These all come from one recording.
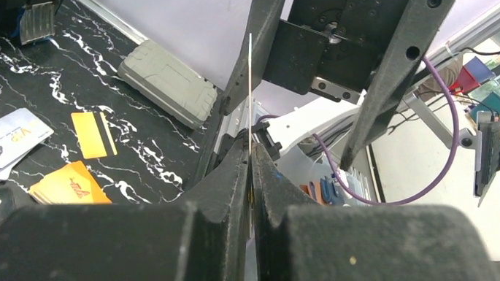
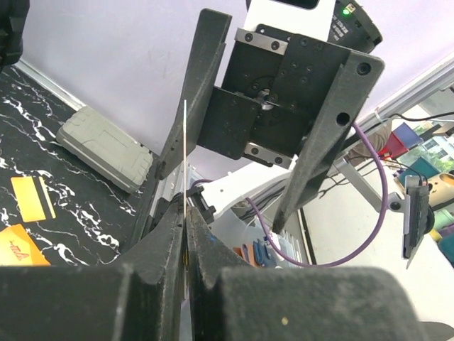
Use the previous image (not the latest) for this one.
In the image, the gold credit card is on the left.
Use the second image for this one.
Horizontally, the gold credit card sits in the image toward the left.
